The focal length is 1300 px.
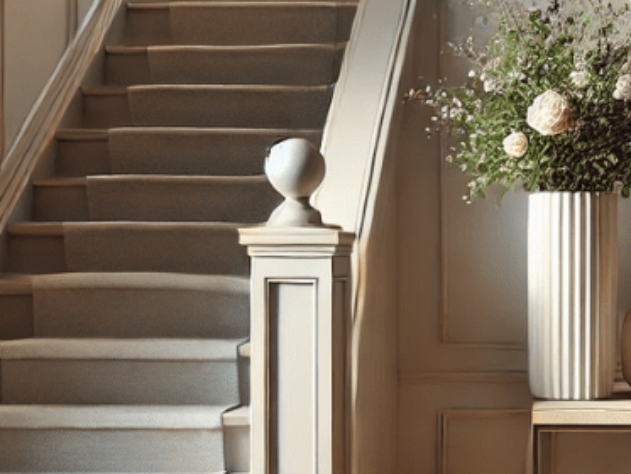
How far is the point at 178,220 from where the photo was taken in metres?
4.45

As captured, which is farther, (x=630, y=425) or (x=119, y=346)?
(x=119, y=346)

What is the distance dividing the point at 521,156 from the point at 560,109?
0.60 ft

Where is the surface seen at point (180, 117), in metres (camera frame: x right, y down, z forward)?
(-0.46, -0.42, 4.84)

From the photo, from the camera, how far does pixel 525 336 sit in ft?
11.8

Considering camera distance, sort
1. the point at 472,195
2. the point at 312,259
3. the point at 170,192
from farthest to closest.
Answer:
the point at 170,192, the point at 472,195, the point at 312,259

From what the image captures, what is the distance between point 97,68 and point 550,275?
93.9 inches

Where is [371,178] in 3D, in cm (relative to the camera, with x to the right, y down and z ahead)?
(14, -15, 328)

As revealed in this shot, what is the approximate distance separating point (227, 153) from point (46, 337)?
92 centimetres

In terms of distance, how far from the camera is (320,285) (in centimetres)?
287

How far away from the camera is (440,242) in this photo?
3642 mm

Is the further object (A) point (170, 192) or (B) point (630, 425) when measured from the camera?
(A) point (170, 192)

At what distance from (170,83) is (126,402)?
1.55m

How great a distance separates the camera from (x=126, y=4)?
532cm

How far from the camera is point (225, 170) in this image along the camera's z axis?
182 inches

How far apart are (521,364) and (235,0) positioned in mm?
2510

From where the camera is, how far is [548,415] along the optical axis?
3.08 meters

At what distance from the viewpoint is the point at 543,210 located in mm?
3243

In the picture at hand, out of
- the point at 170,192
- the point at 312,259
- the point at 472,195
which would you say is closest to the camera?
the point at 312,259

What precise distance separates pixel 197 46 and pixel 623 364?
2368 millimetres

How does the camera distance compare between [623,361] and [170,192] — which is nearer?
[623,361]

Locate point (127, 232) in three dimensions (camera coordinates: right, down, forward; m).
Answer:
(-0.57, -0.01, 4.30)

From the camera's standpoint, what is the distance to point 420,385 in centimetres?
365
